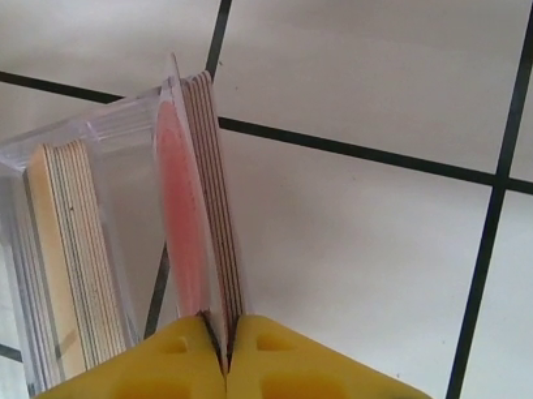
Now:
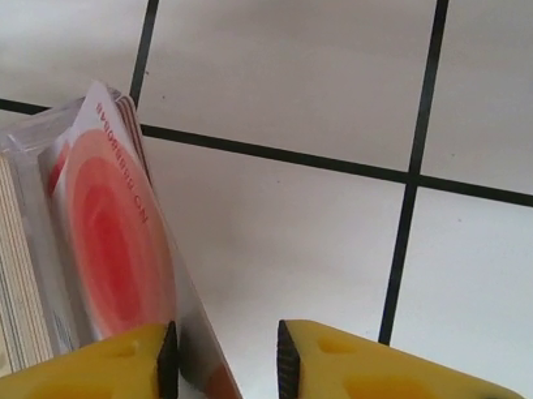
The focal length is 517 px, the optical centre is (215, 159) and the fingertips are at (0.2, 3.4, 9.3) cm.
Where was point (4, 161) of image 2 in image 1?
[82, 147]
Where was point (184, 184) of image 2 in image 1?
[256, 178]
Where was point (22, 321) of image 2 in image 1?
[95, 307]
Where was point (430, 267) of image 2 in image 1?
[517, 278]
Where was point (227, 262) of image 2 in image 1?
[297, 260]
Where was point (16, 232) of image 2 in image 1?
[92, 219]
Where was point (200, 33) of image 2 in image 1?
[274, 25]
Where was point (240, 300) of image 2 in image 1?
[305, 299]
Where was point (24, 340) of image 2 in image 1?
[96, 327]
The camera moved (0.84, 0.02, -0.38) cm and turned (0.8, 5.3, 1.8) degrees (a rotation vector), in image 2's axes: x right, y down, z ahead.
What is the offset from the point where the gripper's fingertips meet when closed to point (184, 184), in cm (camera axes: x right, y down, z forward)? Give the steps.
Same point in image 1: (256, 178)
Lens distortion: small
Without the rotation = (256, 178) rotated by (-0.8, -5.3, -1.8) degrees = (209, 185)
Disparity in x = 209 - 184 = 25 px
Pixels from centre = 209 - 215 = -6 px
Depth = (focal length × move right - pixels from centre × move ahead) / disparity = (517 × 0.84 - (-6) × (-0.38)) / 25 = (434.28 - 2.28) / 25 = 432 / 25 = 17.3 cm
Right of the camera = (x - centre x) × depth / focal length = (184 - 215) × 17.3 / 517 = -1.0 cm
Down from the camera = (y - centre y) × depth / focal length = (184 - 159) × 17.3 / 517 = 0.8 cm
From the fingertips = (right, down, depth) - fingertips = (-1.0, 0.8, 17.3) - (0.2, 3.4, 9.3) = (-1.2, -2.6, 8.0) cm
Is that point where the fingertips would close? no
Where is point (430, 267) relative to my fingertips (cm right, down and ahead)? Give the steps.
Same point in image 1: (517, 278)
Lens distortion: small
Without the rotation = (517, 278) rotated by (-0.8, -5.3, -1.8) degrees = (460, 271)
Disparity in x = 460 - 430 = 30 px
Pixels from centre = 460 - 215 = 245 px
Depth = (focal length × move right - pixels from centre × move ahead) / disparity = (517 × 0.84 - 245 × (-0.38)) / 30 = (434.28 - (-93.1)) / 30 = 527.38 / 30 = 17.6 cm
Right of the camera = (x - centre x) × depth / focal length = (430 - 215) × 17.6 / 517 = 7.3 cm
Down from the camera = (y - centre y) × depth / focal length = (267 - 159) × 17.6 / 517 = 3.7 cm
From the fingertips = (right, down, depth) - fingertips = (7.3, 3.7, 17.6) - (0.2, 3.4, 9.3) = (7.1, 0.3, 8.3) cm
Is that point where the fingertips would close? no
